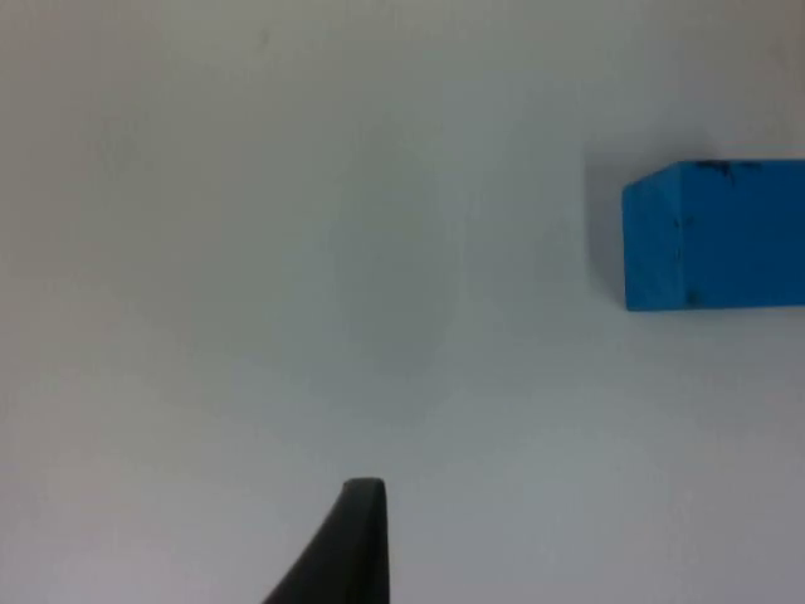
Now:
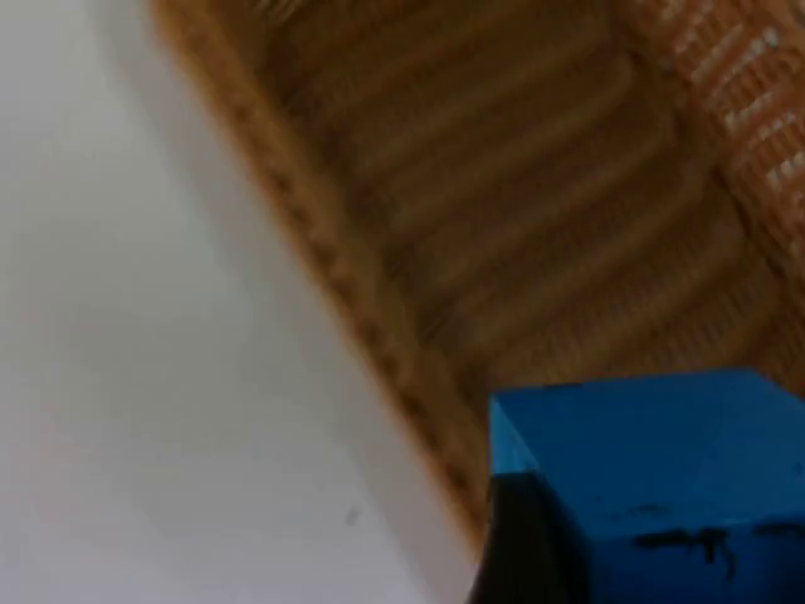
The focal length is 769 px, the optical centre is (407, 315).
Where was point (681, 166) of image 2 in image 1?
out of view
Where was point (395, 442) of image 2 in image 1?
out of view
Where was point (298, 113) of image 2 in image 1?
out of view
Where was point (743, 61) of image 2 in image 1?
out of view
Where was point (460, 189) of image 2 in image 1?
out of view
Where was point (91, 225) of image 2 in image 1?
out of view
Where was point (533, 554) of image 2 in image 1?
on the gripper
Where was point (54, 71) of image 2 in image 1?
out of view
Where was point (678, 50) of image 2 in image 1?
out of view
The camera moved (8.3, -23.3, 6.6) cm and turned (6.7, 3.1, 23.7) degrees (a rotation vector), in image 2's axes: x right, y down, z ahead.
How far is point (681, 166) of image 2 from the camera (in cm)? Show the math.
Match in image 1: out of view, so can't triangulate
Estimated depth: about 29.6 cm
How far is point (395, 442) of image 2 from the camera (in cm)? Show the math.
Match in image 1: out of view, so can't triangulate
Estimated depth: about 28.0 cm
